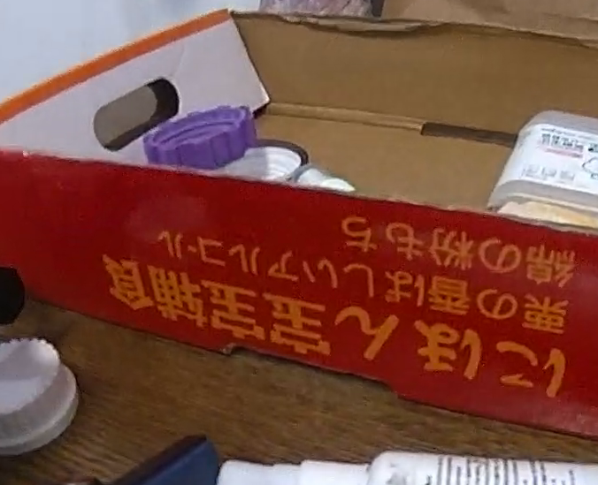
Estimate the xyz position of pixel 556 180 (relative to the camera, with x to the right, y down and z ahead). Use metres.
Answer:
(0.095, -0.024, 0.231)

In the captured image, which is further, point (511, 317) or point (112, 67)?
point (112, 67)

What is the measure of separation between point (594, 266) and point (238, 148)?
0.635 feet

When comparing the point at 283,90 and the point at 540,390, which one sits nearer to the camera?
the point at 540,390

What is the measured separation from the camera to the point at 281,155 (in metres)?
0.32

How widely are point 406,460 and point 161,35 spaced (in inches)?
11.69

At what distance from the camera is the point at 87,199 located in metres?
0.21

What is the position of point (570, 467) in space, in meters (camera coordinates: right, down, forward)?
(0.061, 0.052, 0.136)

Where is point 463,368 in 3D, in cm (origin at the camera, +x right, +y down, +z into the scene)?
(4.6, 3.6, 18.1)

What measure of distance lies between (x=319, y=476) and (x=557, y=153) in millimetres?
169

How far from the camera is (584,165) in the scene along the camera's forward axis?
0.24m

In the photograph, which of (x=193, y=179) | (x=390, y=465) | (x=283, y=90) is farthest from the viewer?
(x=283, y=90)

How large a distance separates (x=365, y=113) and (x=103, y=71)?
0.17 m

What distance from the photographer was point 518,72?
0.36m

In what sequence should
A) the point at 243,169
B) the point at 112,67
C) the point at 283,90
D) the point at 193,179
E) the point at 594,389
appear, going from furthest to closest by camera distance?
the point at 283,90, the point at 112,67, the point at 243,169, the point at 193,179, the point at 594,389

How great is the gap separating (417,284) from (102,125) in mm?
212

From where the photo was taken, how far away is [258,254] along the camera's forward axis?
0.19m

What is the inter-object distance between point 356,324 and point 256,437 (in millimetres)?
46

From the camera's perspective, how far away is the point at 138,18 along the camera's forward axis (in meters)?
0.85

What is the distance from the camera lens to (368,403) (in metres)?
0.20

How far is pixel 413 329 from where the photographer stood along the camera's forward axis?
0.595 feet

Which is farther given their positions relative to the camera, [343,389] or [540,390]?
[343,389]

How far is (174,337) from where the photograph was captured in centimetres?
23.4
